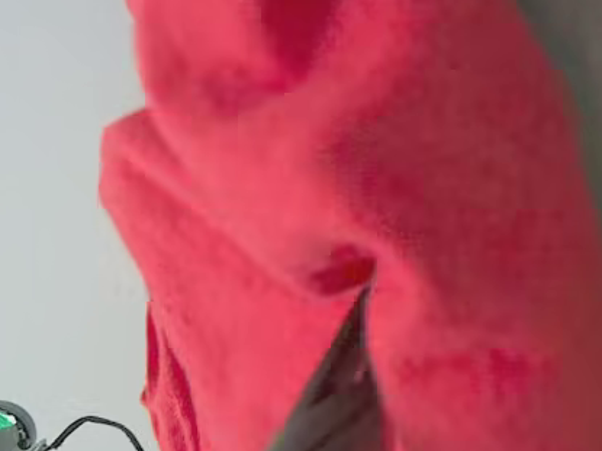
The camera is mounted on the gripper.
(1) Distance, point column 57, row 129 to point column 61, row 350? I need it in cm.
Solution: 25.8
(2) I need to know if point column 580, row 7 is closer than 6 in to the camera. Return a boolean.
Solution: True
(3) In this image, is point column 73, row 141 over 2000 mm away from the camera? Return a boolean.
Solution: False
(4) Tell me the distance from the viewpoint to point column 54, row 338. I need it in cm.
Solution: 87.2
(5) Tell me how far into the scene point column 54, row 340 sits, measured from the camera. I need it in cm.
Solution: 87.2
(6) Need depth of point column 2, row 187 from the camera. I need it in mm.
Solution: 888
